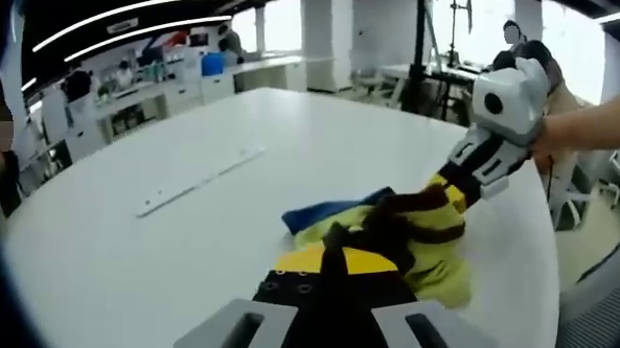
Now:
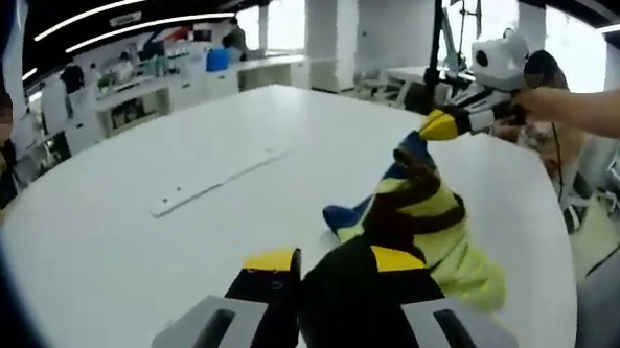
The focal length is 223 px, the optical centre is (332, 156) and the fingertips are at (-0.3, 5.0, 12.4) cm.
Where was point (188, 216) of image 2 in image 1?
[168, 217]
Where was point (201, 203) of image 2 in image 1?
[178, 204]
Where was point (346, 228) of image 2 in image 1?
[305, 230]
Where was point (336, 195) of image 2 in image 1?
[301, 198]
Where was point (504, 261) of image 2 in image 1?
[480, 263]
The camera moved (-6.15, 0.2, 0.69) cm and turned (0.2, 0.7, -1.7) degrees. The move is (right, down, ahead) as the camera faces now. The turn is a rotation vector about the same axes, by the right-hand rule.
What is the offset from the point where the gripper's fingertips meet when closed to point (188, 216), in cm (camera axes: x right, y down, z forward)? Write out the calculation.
Same point in image 1: (168, 217)
Lens distortion: too large to triangulate
Depth ≈ 25.8 cm
Right of the camera ≈ -20.3 cm
Down from the camera ≈ 8.6 cm
Offset = (right, down, depth) − fingertips = (-20.3, 8.6, 25.8) − (-0.3, 5.0, 12.4) = (-20.0, 3.6, 13.4) cm
Is that point where the fingertips would close? no
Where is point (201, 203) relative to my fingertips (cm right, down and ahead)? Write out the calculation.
Same point in image 1: (178, 204)
Lens distortion: too large to triangulate
Depth ≈ 28.6 cm
Right of the camera ≈ -19.6 cm
Down from the camera ≈ 7.1 cm
Offset = (right, down, depth) − fingertips = (-19.6, 7.1, 28.6) − (-0.3, 5.0, 12.4) = (-19.3, 2.1, 16.2) cm
Is that point where the fingertips would close? no
